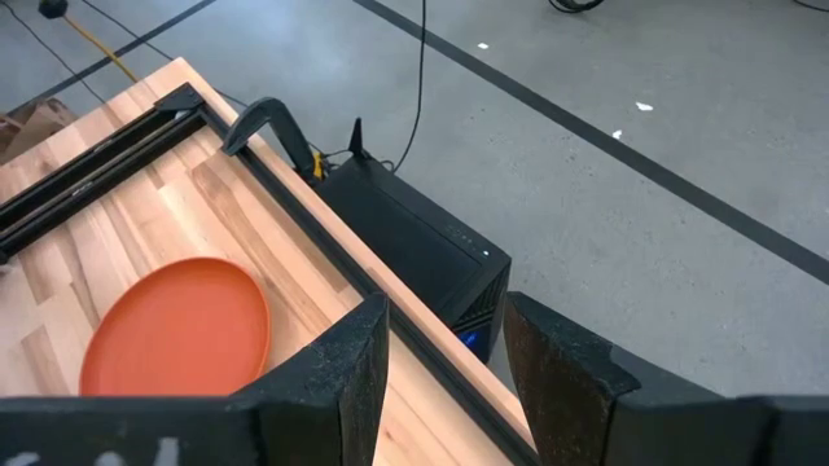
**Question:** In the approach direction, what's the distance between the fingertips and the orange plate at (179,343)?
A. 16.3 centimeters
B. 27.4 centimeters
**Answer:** B.

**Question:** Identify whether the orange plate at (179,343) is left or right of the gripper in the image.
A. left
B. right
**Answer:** A.

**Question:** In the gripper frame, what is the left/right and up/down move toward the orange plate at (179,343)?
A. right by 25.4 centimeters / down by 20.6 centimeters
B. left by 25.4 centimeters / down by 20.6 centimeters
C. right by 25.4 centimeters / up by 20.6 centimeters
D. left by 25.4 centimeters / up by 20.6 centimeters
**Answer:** B.

